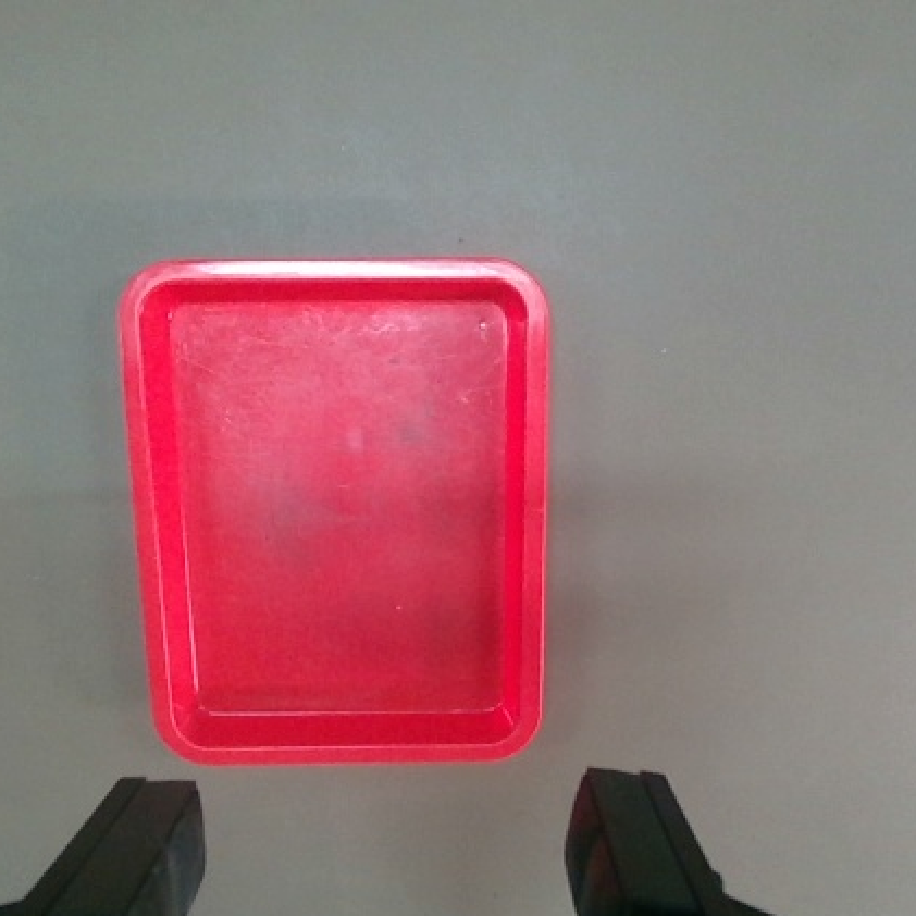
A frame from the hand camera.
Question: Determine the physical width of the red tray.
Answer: 26.5 cm.

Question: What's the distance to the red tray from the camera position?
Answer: 52.8 cm.

